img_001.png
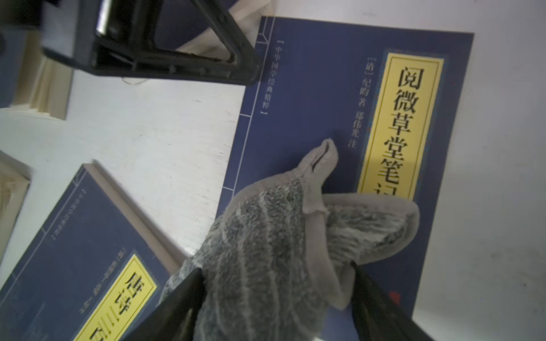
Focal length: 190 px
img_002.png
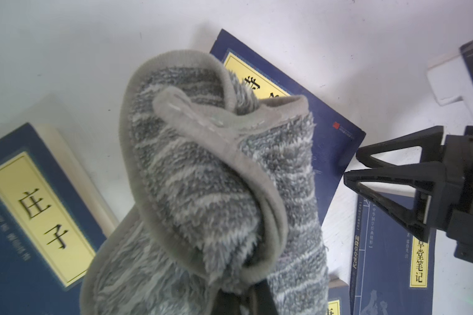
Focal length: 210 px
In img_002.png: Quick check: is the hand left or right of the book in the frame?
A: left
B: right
A: left
